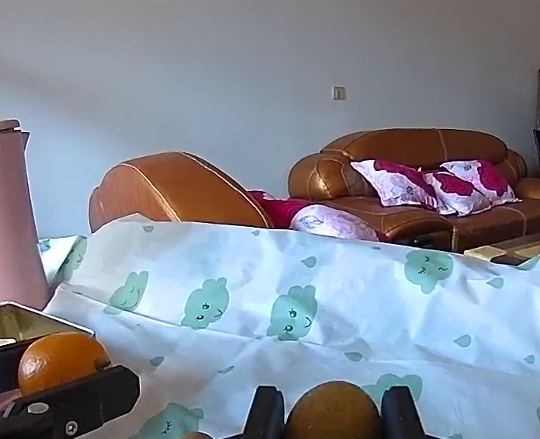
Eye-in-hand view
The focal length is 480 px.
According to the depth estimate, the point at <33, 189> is 2.27m from the camera.
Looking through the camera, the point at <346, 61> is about 3.02m away.
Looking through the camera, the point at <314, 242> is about 0.46m away.
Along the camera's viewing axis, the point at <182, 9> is 2.49m out.
